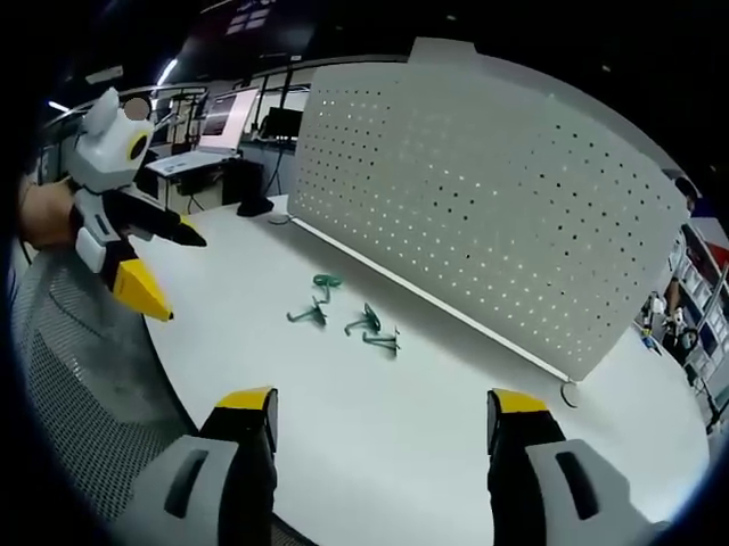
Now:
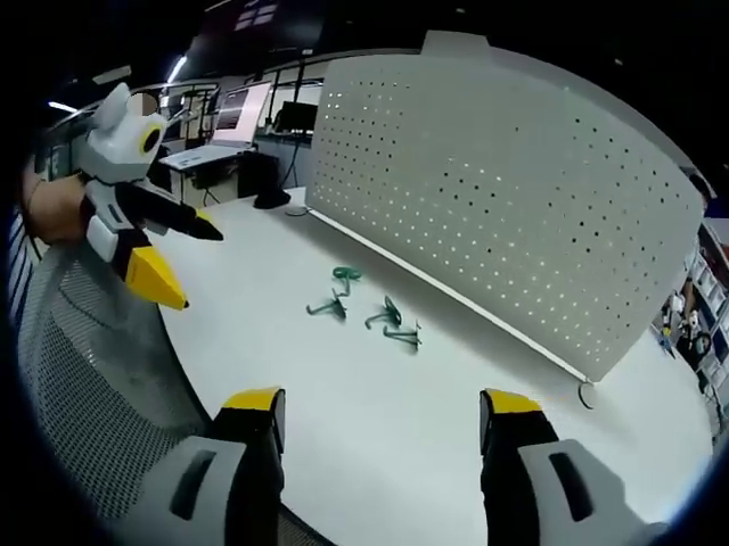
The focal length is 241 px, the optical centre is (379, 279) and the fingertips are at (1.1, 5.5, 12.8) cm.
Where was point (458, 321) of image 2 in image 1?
[437, 326]
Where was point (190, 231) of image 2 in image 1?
[174, 237]
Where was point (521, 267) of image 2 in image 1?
[500, 273]
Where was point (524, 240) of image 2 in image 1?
[503, 245]
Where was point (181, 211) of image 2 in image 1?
[166, 217]
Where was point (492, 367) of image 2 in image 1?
[470, 370]
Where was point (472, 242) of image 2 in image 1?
[450, 249]
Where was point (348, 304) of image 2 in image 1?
[328, 311]
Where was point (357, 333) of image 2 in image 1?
[336, 340]
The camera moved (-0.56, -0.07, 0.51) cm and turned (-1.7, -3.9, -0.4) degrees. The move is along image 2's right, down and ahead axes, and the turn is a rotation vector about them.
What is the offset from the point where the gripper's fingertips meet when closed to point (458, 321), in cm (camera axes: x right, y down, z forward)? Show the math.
Same point in image 1: (437, 326)
Lens distortion: small
With the camera's turn undone = (437, 326) rotated by (1.7, 3.9, 0.4) degrees = (454, 320)
Parallax in x = 454 − 458 = -4 px, too small to triangulate
Depth ≈ 34.2 cm
Right of the camera ≈ 11.8 cm
Down from the camera ≈ 6.2 cm
Offset = (right, down, depth) − fingertips = (11.8, 6.2, 34.2) − (1.1, 5.5, 12.8) = (10.7, 0.7, 21.4) cm
Between the fingers? no
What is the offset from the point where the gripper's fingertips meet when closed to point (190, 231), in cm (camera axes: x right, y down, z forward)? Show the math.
Same point in image 1: (174, 237)
Lens distortion: too large to triangulate
Depth ≈ 20.0 cm
Right of the camera ≈ -20.6 cm
Down from the camera ≈ -5.3 cm
Offset = (right, down, depth) − fingertips = (-20.6, -5.3, 20.0) − (1.1, 5.5, 12.8) = (-21.7, -10.8, 7.2) cm
Between the fingers? no
